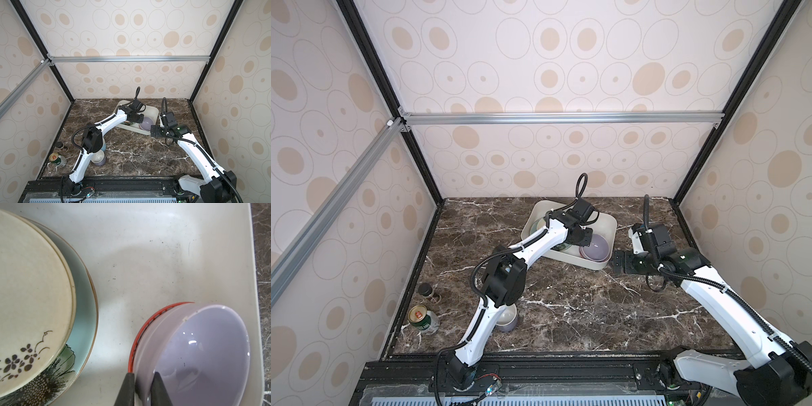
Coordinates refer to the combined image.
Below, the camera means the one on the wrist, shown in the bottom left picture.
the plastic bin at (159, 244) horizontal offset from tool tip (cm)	right 2.7
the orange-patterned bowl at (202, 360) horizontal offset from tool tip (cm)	right 6.5
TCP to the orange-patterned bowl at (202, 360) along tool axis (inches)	1.6
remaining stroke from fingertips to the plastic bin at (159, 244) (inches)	5.7
